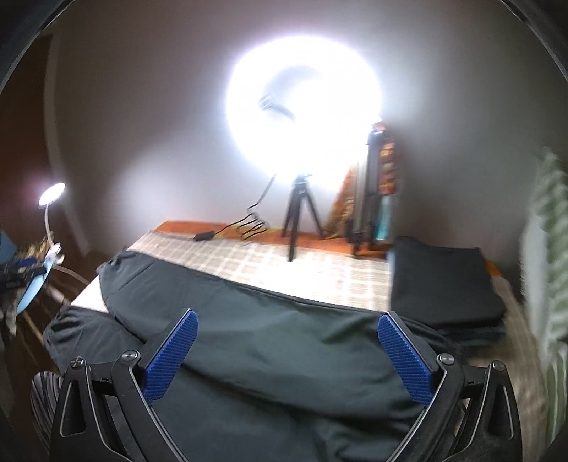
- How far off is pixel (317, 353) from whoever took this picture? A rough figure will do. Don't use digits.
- Twenty-nine centimetres
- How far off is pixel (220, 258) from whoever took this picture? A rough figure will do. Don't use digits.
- Fifty-two centimetres
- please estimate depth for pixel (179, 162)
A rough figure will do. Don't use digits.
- Fifty-nine centimetres
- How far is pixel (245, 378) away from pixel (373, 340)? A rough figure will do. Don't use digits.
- Twenty centimetres
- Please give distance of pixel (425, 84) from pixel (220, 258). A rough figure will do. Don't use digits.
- Sixty-three centimetres
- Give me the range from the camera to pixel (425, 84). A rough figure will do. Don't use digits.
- Thirty centimetres
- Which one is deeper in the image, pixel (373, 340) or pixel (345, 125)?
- Pixel (345, 125)
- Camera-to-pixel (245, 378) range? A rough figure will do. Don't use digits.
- Twenty-five centimetres
